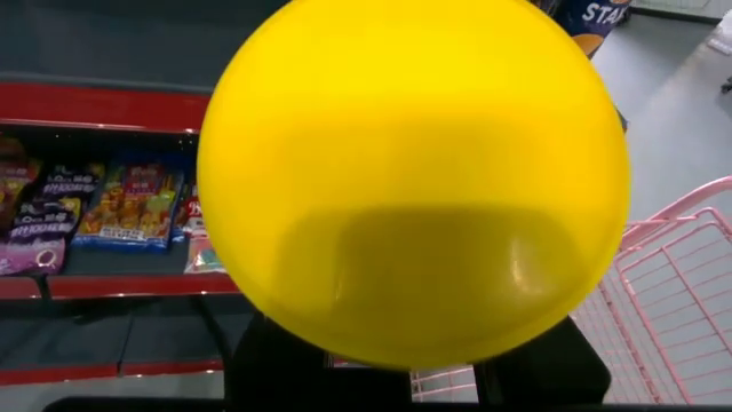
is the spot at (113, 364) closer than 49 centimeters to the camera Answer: no
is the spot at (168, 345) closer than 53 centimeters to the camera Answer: no
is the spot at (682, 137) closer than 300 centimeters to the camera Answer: yes
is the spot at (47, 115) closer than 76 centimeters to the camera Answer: yes
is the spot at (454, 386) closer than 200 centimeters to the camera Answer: yes
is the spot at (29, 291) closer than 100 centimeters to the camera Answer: yes
